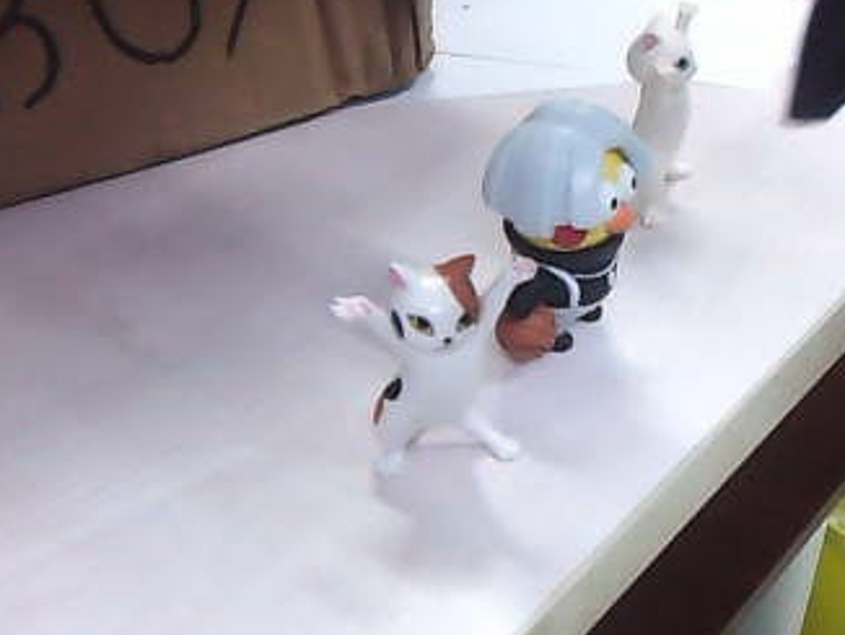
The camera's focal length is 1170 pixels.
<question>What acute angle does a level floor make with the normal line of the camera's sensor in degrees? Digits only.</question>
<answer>37</answer>
